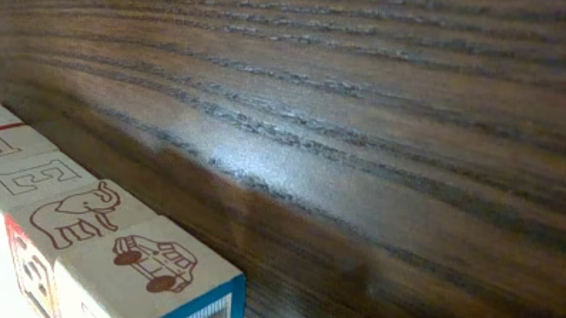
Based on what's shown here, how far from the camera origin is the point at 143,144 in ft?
0.38

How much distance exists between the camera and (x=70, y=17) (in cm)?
12.5

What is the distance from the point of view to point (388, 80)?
0.07 meters

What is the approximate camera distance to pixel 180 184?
4.27 inches

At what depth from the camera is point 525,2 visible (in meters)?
0.05

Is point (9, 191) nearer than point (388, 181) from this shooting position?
No

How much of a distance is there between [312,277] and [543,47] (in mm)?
52

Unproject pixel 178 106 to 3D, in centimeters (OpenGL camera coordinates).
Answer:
(-2.3, 1.1, -10.1)

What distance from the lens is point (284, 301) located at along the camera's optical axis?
94mm

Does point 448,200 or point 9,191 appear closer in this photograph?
point 448,200

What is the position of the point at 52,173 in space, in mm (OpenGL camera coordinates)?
(-70, -4, -135)

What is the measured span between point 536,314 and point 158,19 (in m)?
0.09

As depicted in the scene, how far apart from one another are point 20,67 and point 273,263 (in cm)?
12.7

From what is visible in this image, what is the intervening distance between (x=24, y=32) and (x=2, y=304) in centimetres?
25.1

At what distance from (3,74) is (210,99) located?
0.13 meters

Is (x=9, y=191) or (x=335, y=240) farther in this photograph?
(x=9, y=191)

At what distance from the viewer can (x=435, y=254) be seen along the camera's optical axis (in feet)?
0.22

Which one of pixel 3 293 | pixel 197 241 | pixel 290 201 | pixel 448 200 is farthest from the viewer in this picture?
pixel 3 293

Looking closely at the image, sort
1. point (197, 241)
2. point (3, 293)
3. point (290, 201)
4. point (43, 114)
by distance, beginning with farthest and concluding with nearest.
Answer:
point (3, 293) → point (43, 114) → point (197, 241) → point (290, 201)

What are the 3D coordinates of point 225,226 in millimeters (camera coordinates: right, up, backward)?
(-13, -15, -101)

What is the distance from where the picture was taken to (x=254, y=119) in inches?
3.39

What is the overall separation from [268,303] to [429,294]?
1.51 inches

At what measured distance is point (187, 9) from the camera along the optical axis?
91mm
